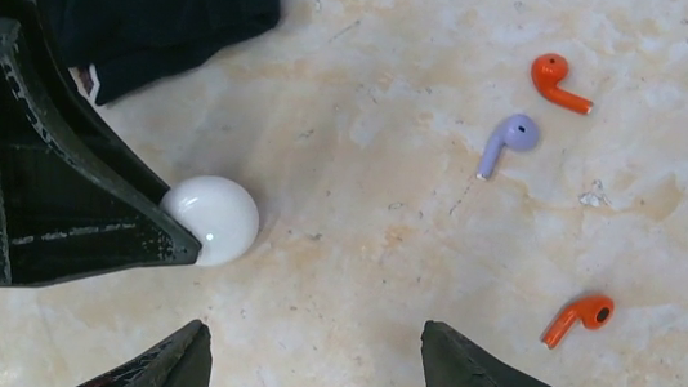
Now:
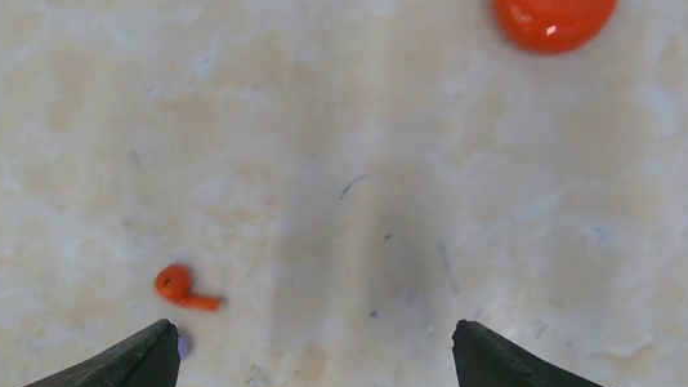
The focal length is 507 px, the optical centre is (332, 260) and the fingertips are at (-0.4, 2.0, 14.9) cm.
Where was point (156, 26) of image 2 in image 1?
out of view
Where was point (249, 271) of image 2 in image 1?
[632, 85]
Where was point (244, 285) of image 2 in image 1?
[620, 98]
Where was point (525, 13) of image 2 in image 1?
out of view
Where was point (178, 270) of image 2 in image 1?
[556, 61]
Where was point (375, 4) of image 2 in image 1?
out of view
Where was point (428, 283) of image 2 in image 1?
out of view
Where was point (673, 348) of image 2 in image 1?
out of view
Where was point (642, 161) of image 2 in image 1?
out of view
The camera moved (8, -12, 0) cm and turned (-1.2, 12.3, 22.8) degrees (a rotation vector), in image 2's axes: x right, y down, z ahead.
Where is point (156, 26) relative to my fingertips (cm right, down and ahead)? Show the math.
Match in image 1: out of view, so can't triangulate
Estimated depth ≈ 23.1 cm
Right of the camera ≈ -8.1 cm
Down from the camera ≈ -10.8 cm
From the fingertips = (right, down, depth) - fingertips = (-8.1, -10.8, 23.1) - (-0.4, 2.0, 14.9) = (-7.7, -12.8, 8.2) cm
Would closing now pinch that exact spot? no
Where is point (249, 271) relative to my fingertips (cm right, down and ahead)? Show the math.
Match in image 1: (632, 85)
Lens distortion: small
Corrected for the turn = (632, 85) rotated by (1.2, -12.3, -22.8) degrees = (421, 12)
Parallax in y = 12 - 271 = -259 px
Pixels from centre = 12 - 260 = -248 px
Depth = (focal length · move down - pixels from centre · move ahead) / parallax = (507 · (-12) - (-248) · 0) / (-259) = (-6084 - 0) / (-259) = -6084 / (-259) = 23.5 cm
Right of the camera = (x - centre x) · depth / focal length = (249 - 332) · 23.5 / 507 = -3.8 cm
Down from the camera = (y - centre y) · depth / focal length = (271 - 260) · 23.5 / 507 = 0.5 cm
From the fingertips = (right, down, depth) - fingertips = (-3.8, 0.5, 23.5) - (-0.4, 2.0, 14.9) = (-3.4, -1.5, 8.6) cm
Would closing now pinch that exact spot? no
